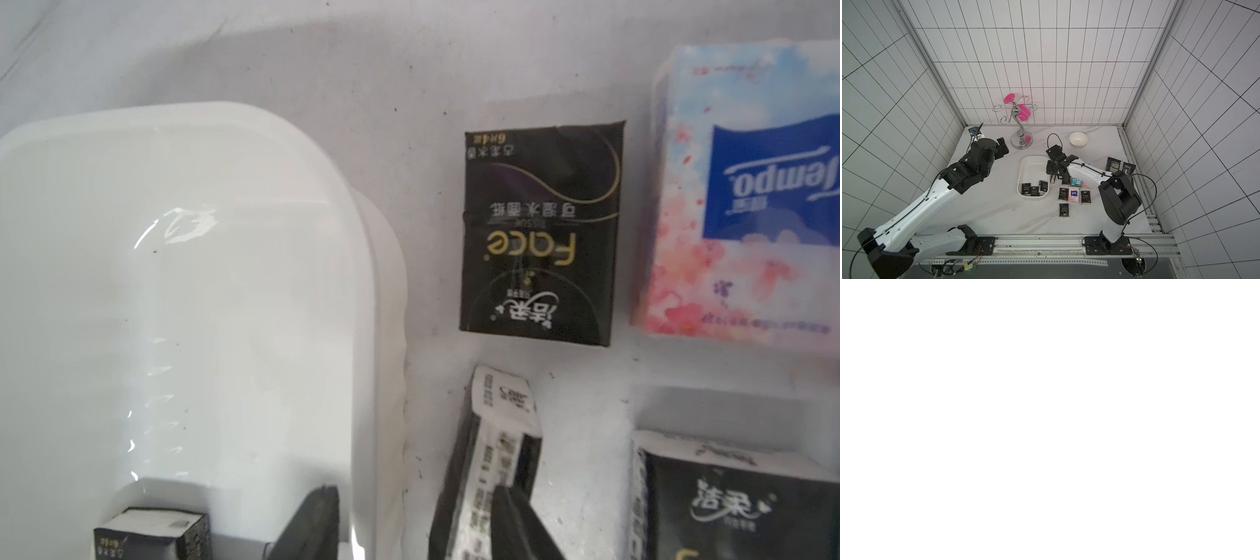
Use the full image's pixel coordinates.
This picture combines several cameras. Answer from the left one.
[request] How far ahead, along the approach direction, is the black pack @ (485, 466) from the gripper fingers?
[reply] The black pack @ (485, 466): 1.9 cm.
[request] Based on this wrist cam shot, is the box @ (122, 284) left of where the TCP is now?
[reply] Yep
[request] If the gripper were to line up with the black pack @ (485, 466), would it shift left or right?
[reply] Right.
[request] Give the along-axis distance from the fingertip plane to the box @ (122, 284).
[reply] 11.5 cm in the pointing direction.
